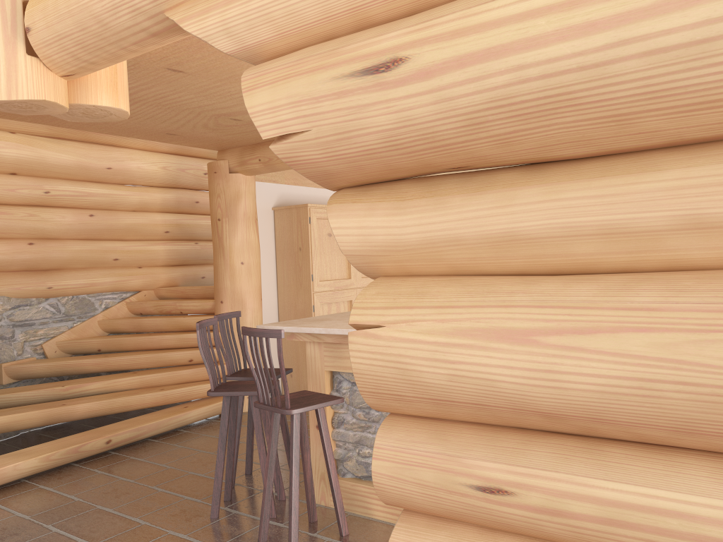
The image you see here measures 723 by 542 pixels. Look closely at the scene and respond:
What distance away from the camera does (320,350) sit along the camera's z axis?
430 centimetres

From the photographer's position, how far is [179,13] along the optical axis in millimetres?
2566

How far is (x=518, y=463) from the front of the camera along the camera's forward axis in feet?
5.68

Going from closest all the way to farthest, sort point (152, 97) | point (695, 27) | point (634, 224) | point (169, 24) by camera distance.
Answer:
1. point (695, 27)
2. point (634, 224)
3. point (169, 24)
4. point (152, 97)

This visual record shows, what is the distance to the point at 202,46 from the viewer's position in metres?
3.84

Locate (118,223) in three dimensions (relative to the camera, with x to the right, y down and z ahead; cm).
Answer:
(-291, -57, 750)

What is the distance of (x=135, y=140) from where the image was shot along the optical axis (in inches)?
304

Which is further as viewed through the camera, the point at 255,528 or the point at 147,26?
the point at 255,528

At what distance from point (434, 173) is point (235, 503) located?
329cm

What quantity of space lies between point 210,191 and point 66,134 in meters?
1.70

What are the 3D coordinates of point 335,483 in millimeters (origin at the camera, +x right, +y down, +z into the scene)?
(-162, 1296, 3826)

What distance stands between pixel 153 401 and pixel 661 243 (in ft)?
19.2

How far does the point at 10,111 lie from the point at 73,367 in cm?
388

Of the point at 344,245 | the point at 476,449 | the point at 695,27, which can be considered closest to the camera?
the point at 695,27

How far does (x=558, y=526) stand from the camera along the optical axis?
1652 mm

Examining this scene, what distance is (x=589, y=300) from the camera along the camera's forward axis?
160 cm

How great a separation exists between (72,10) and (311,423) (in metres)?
2.88

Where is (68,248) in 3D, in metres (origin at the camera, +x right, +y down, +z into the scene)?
(-3.27, -0.26, 7.00)

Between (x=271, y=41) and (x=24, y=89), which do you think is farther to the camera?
(x=24, y=89)

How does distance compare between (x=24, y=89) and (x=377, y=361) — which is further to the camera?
(x=24, y=89)

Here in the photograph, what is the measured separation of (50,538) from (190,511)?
87 cm

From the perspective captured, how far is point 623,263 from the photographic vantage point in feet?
5.44

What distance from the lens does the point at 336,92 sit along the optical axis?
1.95 metres
